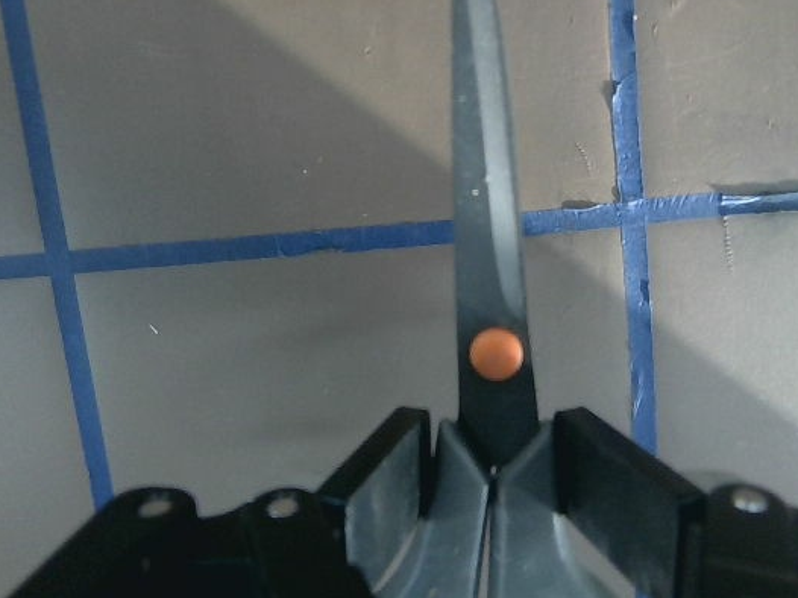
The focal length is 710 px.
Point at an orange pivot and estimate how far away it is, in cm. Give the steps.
Pixel: (495, 349)
Edges: (477, 373), (515, 335)
Size in pixels = sqrt((515 - 477)^2 + (373 - 335)^2) = 54 px
True size ≈ 1.1 cm
Distance from the camera = focal length * true size / size in pixels = 710 * 1.1 / 54 = 14.5 cm
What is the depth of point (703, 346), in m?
0.300
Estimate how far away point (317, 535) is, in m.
0.096
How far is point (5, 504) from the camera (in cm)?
31.4
